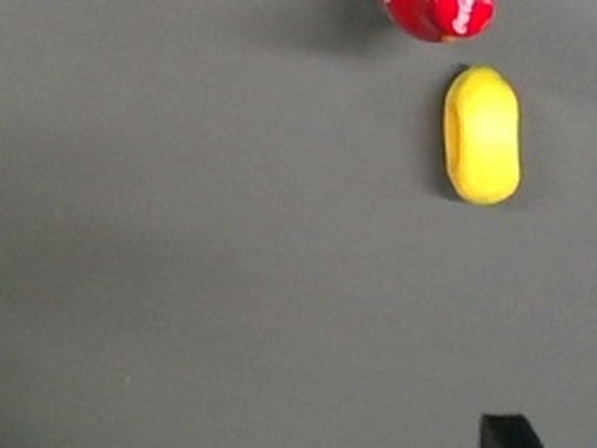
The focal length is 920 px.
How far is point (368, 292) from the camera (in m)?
0.613
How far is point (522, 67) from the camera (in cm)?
58.0
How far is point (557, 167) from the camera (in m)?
0.593
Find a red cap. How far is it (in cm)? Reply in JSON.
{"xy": [460, 1], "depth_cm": 39.9}
